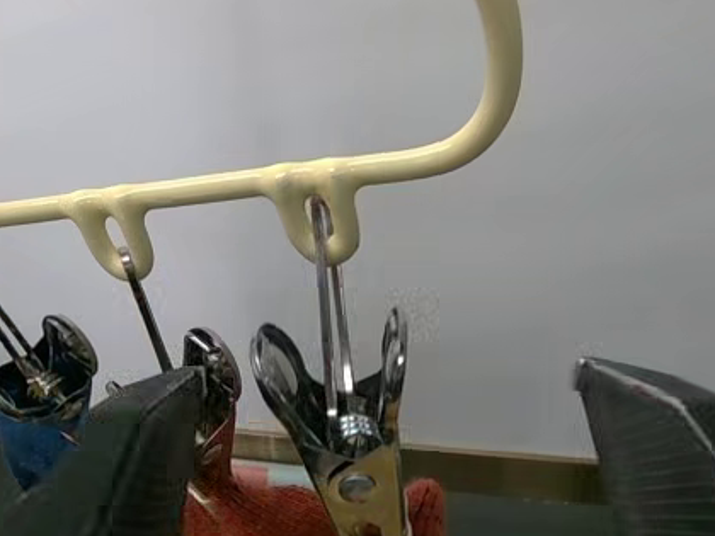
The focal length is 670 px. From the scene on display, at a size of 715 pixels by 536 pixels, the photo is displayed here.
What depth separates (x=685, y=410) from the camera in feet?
0.26

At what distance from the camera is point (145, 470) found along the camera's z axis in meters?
0.07

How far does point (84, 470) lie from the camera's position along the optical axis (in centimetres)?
7.0

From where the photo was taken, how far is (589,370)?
10.8 cm

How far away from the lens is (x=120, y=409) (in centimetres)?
8.2

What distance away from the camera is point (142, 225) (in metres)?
0.16

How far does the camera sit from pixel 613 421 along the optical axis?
9.6cm

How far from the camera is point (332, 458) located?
118 millimetres

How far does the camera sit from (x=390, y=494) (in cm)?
11.9
